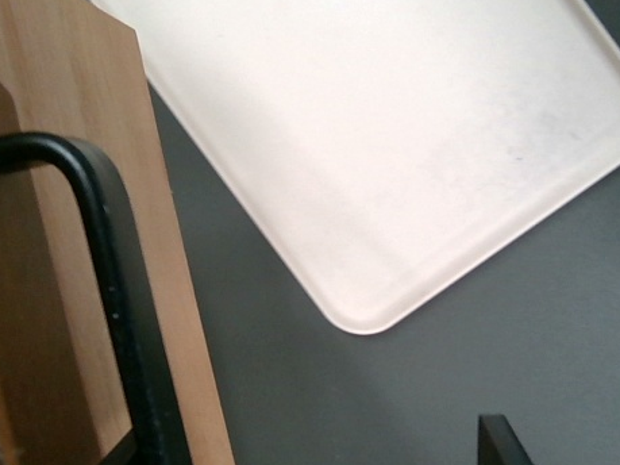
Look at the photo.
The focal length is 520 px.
(1) How much is the distance from pixel column 4, row 365 to the handle seen at column 137, row 327? Reply in plain English.
Solution: Straight-line distance, pixel column 4, row 365 to the handle seen at column 137, row 327: 3.9 cm.
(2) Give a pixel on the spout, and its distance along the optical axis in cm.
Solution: No spout in view, so I can't say.
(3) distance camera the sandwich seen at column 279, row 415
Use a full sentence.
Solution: I can't spot any sandwich.
(4) Determine whether pixel column 287, row 106 or pixel column 157, row 241 is closer to the camera. Use a full sentence.
Solution: Between pixel column 287, row 106 and pixel column 157, row 241, the lens is nearest to pixel column 157, row 241.
